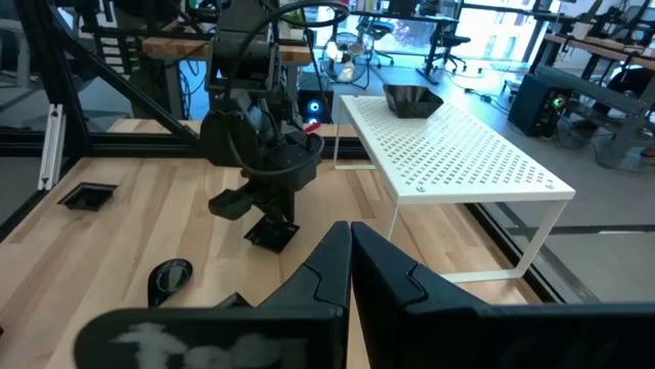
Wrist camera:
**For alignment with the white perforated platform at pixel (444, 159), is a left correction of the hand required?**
no

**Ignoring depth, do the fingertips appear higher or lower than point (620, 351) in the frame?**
higher

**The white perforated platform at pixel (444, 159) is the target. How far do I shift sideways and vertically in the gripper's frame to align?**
0.145 meters right, 0.071 meters down

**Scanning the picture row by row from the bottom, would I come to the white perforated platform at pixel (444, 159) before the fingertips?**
no

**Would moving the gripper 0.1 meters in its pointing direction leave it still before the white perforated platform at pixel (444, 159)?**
yes

